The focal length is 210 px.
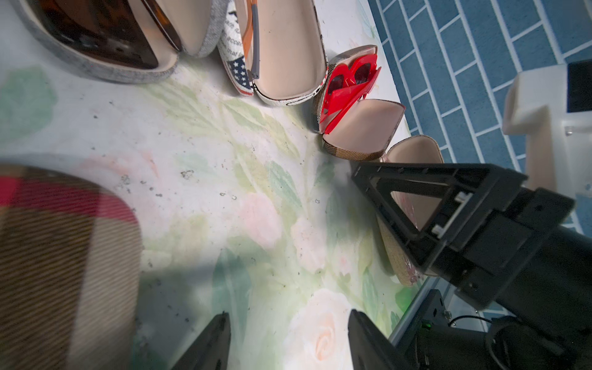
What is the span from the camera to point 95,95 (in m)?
0.104

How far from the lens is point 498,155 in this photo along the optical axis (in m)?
0.406

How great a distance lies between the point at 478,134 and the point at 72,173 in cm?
59.0

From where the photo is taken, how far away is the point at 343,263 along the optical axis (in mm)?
200

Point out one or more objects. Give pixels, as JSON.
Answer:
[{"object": "closed plaid case", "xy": [63, 256]}]

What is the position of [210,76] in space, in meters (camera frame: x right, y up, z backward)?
(-0.057, 0.080, -0.148)

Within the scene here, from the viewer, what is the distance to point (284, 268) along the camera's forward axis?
0.155m

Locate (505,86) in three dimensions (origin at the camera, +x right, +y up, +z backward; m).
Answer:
(0.398, 0.190, -0.383)

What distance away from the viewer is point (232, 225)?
0.135 metres

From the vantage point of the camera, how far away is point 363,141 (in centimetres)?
19.4

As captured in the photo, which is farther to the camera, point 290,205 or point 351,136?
point 351,136

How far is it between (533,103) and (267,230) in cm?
18.6

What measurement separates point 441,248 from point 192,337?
139 mm

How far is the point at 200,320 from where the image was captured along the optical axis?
111 mm

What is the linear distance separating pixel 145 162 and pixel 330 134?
5.99 inches

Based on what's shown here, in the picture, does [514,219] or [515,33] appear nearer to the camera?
[514,219]

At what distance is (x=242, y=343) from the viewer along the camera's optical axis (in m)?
0.123
